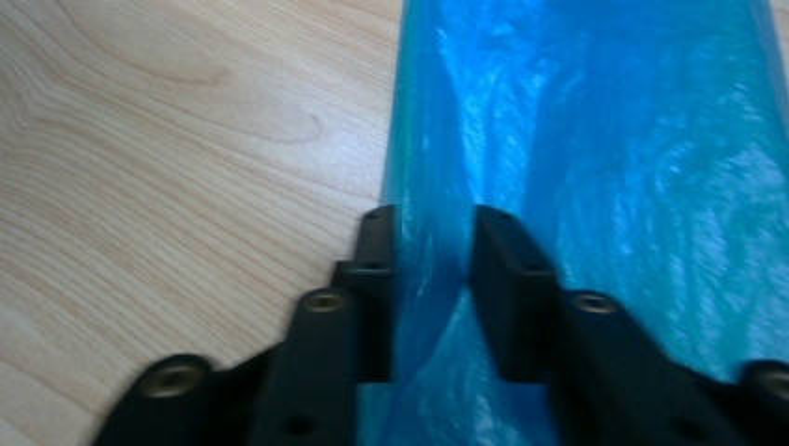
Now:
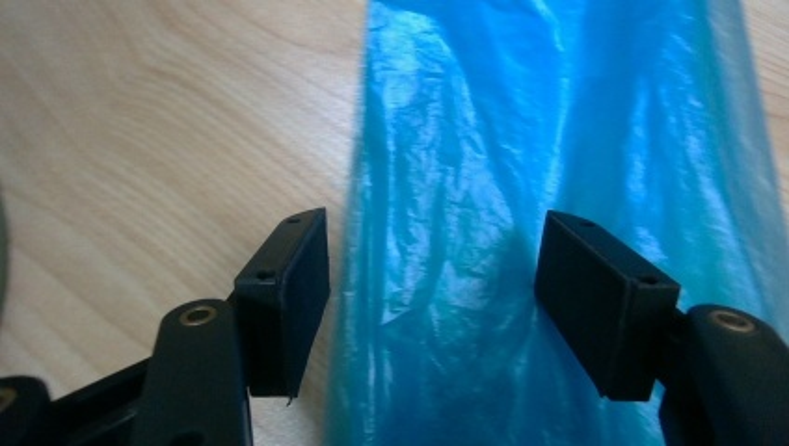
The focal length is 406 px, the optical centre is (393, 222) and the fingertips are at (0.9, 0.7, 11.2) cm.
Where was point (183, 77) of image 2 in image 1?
[69, 122]
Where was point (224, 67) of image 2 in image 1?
[108, 109]
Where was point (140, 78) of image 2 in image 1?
[29, 129]
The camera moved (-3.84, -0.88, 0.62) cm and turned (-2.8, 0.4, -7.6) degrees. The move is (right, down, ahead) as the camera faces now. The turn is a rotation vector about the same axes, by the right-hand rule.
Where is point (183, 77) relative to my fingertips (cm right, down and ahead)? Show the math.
Match in image 1: (69, 122)
Lens distortion: small
Without the rotation = (69, 122) rotated by (2.8, -0.4, 7.6) degrees = (77, 57)
Parallax in x = 77 - 183 = -106 px
Pixels from centre = 77 - 393 = -316 px
Depth = (focal length * move right - pixels from centre * move ahead) / parallax = (406 * (-3.84) - (-316) * 0.62) / (-106) = (-1559.04 - (-195.92)) / (-106) = -1363.12 / (-106) = 12.9 cm
Right of the camera = (x - centre x) * depth / focal length = (183 - 393) * 12.9 / 406 = -6.7 cm
Down from the camera = (y - centre y) * depth / focal length = (77 - 222) * 12.9 / 406 = -4.6 cm
Offset = (right, down, depth) - fingertips = (-6.7, -4.6, 12.9) - (0.9, 0.7, 11.2) = (-7.6, -5.3, 1.7) cm
If I closed now, would that point be between the fingertips? no
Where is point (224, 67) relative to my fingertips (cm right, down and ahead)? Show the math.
Match in image 1: (108, 109)
Lens distortion: small
Without the rotation = (108, 109) rotated by (2.8, -0.4, 7.6) degrees = (118, 49)
Parallax in x = 118 - 224 = -106 px
Pixels from centre = 118 - 393 = -275 px
Depth = (focal length * move right - pixels from centre * move ahead) / parallax = (406 * (-3.84) - (-275) * 0.62) / (-106) = (-1559.04 - (-170.5)) / (-106) = -1388.54 / (-106) = 13.1 cm
Right of the camera = (x - centre x) * depth / focal length = (224 - 393) * 13.1 / 406 = -5.5 cm
Down from the camera = (y - centre y) * depth / focal length = (67 - 222) * 13.1 / 406 = -5.0 cm
Offset = (right, down, depth) - fingertips = (-5.5, -5.0, 13.1) - (0.9, 0.7, 11.2) = (-6.4, -5.7, 1.9) cm
If I closed now, would that point be between the fingertips? no
